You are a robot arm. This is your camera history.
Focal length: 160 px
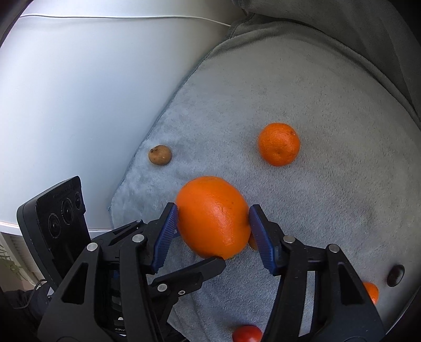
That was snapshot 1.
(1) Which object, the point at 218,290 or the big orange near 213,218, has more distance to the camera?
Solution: The point at 218,290
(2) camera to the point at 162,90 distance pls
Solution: 223 millimetres
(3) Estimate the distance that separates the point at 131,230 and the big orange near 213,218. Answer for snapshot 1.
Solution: 114 millimetres
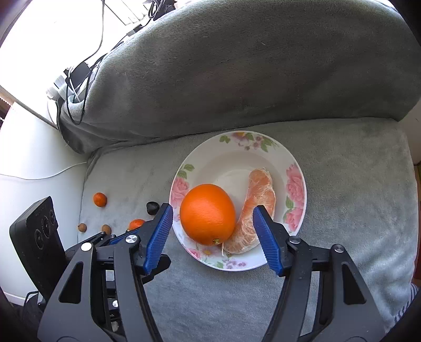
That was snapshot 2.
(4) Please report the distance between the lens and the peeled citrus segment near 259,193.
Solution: 180 millimetres
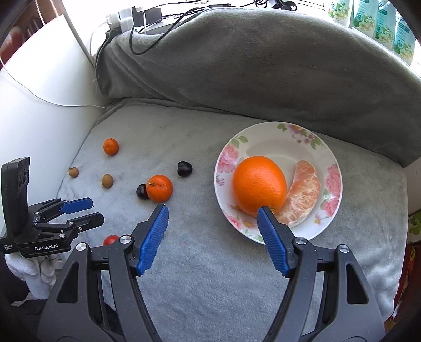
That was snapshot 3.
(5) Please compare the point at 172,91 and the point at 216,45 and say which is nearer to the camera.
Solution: The point at 216,45
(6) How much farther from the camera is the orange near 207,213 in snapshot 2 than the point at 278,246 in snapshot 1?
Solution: 91 millimetres
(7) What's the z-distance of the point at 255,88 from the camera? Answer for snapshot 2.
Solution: 178 millimetres
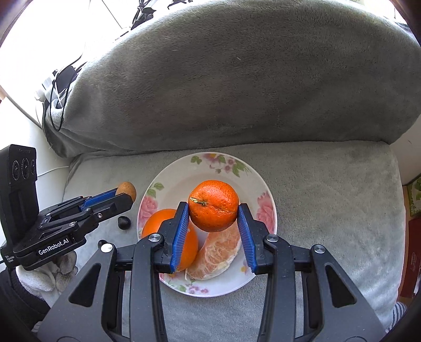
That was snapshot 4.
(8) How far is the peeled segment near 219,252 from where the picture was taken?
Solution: 146 millimetres
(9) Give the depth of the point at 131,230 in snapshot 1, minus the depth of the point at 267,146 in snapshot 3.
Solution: -79 millimetres
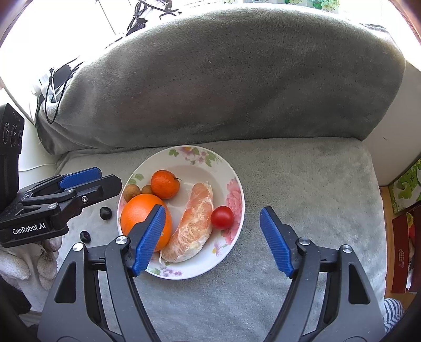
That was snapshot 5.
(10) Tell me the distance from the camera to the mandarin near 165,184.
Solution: 201 millimetres
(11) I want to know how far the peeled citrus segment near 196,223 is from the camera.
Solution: 166 millimetres
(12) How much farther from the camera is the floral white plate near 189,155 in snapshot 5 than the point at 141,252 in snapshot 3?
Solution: 165 millimetres
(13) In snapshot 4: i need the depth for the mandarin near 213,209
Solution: 110 millimetres
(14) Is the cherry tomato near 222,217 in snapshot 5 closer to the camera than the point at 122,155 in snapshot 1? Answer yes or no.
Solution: Yes
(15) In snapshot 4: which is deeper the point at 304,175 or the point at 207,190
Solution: The point at 304,175
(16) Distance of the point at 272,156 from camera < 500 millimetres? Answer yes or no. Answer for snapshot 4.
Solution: Yes
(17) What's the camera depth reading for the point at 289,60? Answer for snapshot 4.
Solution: 105 millimetres
